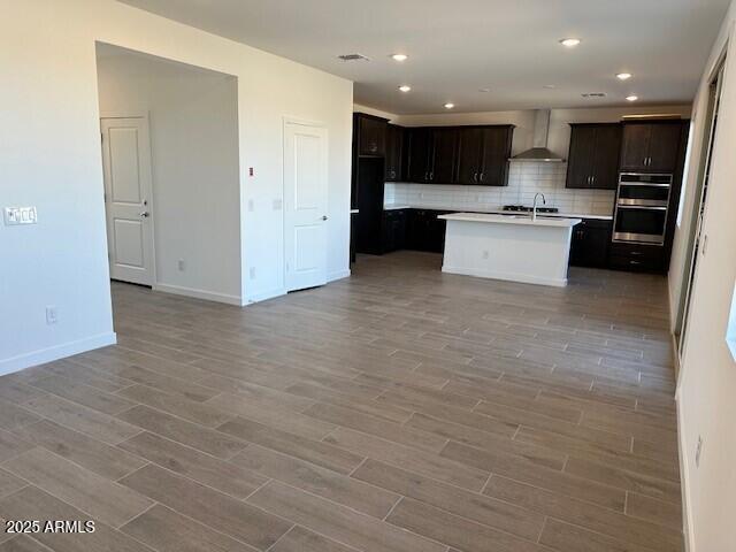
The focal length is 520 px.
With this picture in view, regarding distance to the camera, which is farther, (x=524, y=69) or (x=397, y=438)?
(x=524, y=69)

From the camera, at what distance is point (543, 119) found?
9336mm

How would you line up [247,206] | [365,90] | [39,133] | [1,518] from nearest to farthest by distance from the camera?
[1,518], [39,133], [247,206], [365,90]

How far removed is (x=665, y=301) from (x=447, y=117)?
18.3 feet

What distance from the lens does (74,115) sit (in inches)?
152

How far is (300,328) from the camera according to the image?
498 centimetres

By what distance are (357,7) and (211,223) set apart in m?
2.85

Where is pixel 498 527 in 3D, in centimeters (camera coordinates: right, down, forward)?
(55, 107, 220)

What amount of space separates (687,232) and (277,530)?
4760 millimetres

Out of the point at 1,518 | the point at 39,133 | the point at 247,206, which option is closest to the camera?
the point at 1,518

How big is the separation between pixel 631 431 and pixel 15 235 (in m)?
4.22

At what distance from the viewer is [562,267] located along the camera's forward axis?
729 cm

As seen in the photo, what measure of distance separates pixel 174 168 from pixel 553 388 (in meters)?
4.63

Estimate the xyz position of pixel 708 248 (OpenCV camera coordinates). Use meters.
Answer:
(1.93, -0.15, 2.93)

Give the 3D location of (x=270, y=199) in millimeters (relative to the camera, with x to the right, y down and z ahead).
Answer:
(-1117, -879, 5965)

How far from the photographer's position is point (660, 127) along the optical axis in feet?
26.8

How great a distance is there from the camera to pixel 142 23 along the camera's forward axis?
167 inches

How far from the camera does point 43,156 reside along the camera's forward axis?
3.69m

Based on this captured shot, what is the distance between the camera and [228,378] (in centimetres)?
370

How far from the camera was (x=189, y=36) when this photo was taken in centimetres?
469

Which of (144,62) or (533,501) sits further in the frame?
(144,62)

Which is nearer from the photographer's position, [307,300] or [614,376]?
[614,376]

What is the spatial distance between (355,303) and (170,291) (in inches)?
88.3
